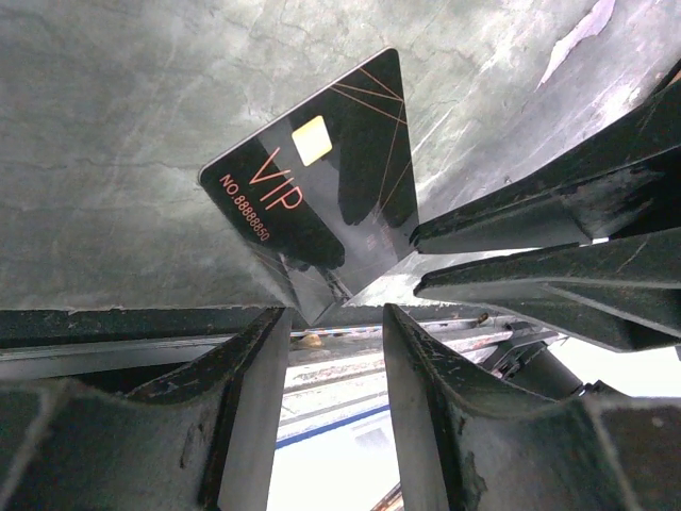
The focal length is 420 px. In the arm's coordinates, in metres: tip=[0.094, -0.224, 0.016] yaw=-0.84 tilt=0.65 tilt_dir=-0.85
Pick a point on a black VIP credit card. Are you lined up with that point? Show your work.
Black VIP credit card: at (317, 192)
Going straight down, the gripper lands at: (331, 298)
Gap right in the picture: about -0.003 m
Gap up in the picture: about 0.052 m
Picture right, in the arm's axes = (cos(yaw), sin(yaw)) = (cos(-0.84), sin(-0.84)) = (0.667, -0.745)
Picture up, in the arm's axes = (-sin(yaw), cos(yaw)) = (0.745, 0.667)
Move = gap right * picture right + gap up * picture up = -0.003 * (0.667, -0.745) + 0.052 * (0.745, 0.667) = (0.037, 0.037) m
Target = tip + move = (0.094, -0.224) + (0.037, 0.037) = (0.131, -0.187) m
Distance to move = sqrt(0.037^2 + 0.037^2) = 0.052 m
Lined up (within 0.02 m)? 0.052 >= 0.02, so no
